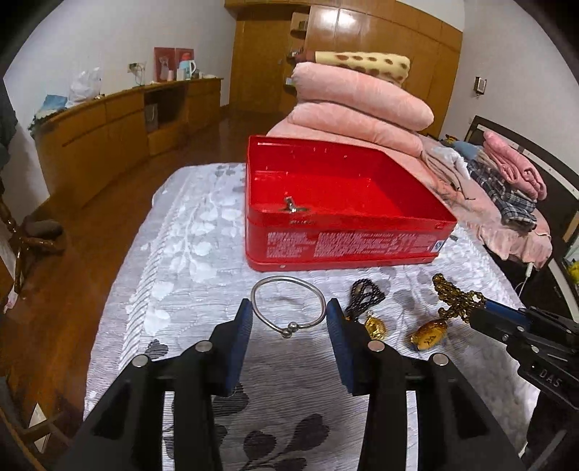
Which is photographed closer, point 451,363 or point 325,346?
point 451,363

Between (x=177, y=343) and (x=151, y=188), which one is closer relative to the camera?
(x=177, y=343)

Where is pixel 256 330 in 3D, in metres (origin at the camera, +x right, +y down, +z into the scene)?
(-0.026, 0.066, 0.166)

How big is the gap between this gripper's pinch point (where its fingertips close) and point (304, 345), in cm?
5.4

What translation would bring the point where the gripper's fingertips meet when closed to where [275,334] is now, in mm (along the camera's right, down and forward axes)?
(-11, 34, 36)

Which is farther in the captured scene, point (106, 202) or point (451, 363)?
point (106, 202)

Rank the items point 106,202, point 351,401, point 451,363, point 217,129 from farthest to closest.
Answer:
point 217,129
point 106,202
point 351,401
point 451,363

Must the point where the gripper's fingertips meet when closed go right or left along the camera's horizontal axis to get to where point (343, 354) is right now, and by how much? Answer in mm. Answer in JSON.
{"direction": "right", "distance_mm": 22}

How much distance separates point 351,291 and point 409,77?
357.4 centimetres

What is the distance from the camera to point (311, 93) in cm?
78.5

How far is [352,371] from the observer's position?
2.66 inches

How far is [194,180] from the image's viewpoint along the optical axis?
12.91 inches

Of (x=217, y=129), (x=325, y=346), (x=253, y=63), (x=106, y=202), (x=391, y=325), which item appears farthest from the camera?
(x=253, y=63)

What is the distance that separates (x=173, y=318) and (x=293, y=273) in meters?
0.120

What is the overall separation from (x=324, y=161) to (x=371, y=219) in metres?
0.229

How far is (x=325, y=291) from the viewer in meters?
0.205

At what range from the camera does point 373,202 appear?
0.352 metres

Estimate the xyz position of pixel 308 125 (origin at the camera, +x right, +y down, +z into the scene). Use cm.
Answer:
(8.2, -52.4, 86.3)

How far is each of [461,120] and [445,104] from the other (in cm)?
51.8

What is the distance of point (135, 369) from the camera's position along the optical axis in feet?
0.171

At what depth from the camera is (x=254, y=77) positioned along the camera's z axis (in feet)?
9.574

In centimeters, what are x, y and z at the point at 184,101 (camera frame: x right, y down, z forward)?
(-101.5, -138.5, 161.9)

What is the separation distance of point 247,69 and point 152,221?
3.964 meters

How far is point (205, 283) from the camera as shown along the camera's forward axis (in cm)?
19.1

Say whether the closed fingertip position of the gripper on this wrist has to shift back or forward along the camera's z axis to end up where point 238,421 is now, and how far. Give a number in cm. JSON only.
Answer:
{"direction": "back", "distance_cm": 2.0}

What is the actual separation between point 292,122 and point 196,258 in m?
0.883

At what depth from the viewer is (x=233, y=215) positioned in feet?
0.890
